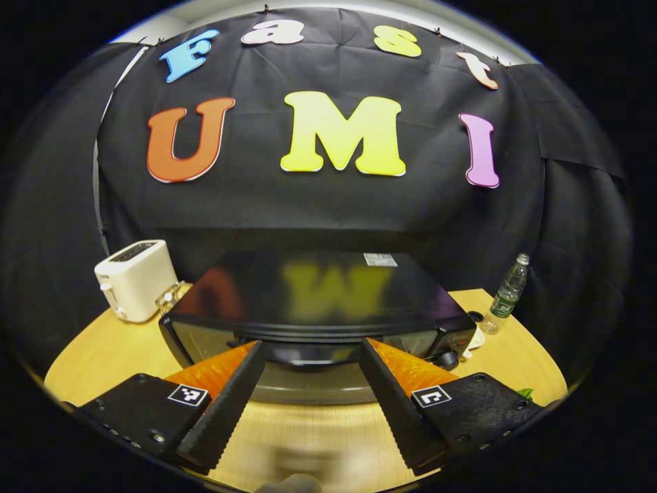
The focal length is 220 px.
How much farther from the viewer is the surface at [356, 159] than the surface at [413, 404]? Roughly 44.8 centimeters.
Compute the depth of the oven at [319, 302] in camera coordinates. Roughly 19.9 centimeters.
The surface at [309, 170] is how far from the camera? Roughly 50.4 centimeters.
